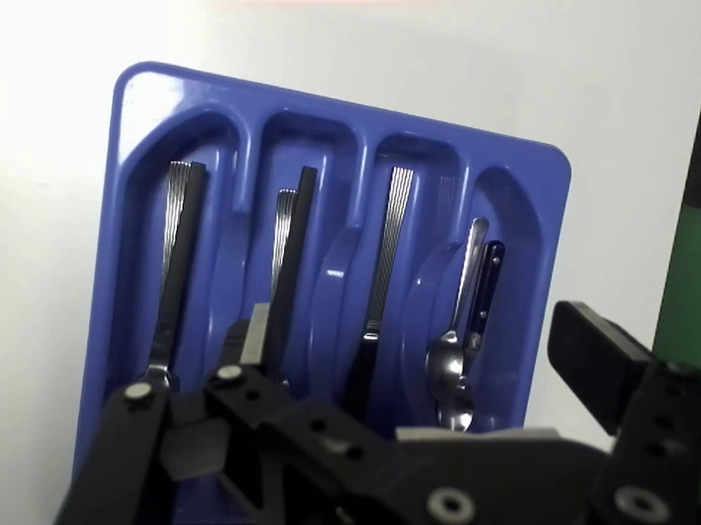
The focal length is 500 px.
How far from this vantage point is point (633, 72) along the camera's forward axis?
39.2 centimetres

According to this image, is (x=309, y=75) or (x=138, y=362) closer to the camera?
(x=138, y=362)

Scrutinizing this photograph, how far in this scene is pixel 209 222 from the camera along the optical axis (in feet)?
1.01

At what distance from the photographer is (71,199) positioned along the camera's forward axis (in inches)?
11.46

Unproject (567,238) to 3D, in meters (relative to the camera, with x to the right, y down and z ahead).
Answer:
(0.164, -0.018, 0.393)

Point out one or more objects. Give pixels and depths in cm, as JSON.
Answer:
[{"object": "small polished steel spoon", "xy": [459, 300], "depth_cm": 36.4}, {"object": "blue plastic cutlery tray", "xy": [535, 168], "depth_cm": 32.7}]

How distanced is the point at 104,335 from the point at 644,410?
0.823 ft

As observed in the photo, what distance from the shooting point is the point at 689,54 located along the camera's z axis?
0.40 metres

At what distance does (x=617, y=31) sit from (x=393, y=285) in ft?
0.83

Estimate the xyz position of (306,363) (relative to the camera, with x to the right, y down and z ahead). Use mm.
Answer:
(-30, 68, 335)

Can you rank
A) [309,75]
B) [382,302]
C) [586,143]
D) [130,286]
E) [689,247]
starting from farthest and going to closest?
1. [689,247]
2. [586,143]
3. [382,302]
4. [309,75]
5. [130,286]

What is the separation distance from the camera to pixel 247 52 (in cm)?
31.1

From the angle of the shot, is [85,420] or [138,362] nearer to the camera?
[85,420]

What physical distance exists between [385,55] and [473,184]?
0.11m

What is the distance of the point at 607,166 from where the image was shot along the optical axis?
1.298 ft

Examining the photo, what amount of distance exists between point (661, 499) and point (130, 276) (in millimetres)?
277

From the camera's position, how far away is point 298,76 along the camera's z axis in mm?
322

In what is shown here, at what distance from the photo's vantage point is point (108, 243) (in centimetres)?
25.9
